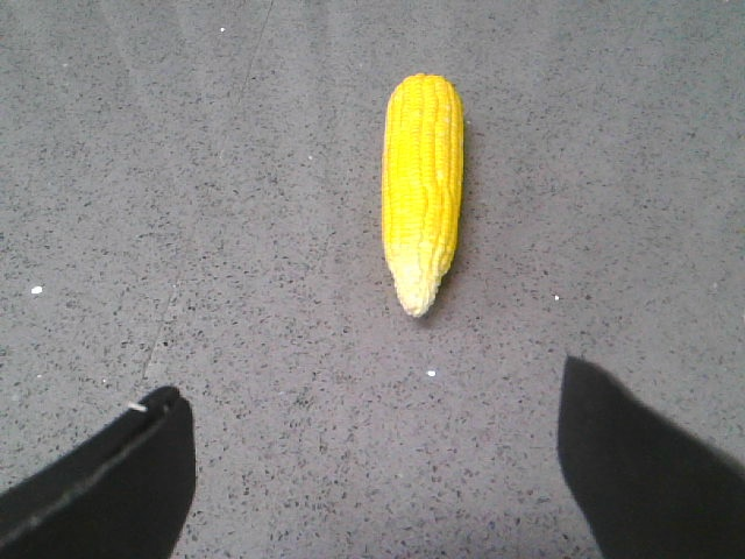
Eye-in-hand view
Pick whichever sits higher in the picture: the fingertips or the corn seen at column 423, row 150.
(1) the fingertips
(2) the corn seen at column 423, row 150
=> (2) the corn seen at column 423, row 150
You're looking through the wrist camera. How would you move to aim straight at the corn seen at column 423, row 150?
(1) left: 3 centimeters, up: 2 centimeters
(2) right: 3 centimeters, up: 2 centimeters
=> (2) right: 3 centimeters, up: 2 centimeters
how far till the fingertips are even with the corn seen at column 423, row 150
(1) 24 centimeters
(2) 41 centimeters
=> (1) 24 centimeters
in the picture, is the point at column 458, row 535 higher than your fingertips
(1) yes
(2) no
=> (2) no
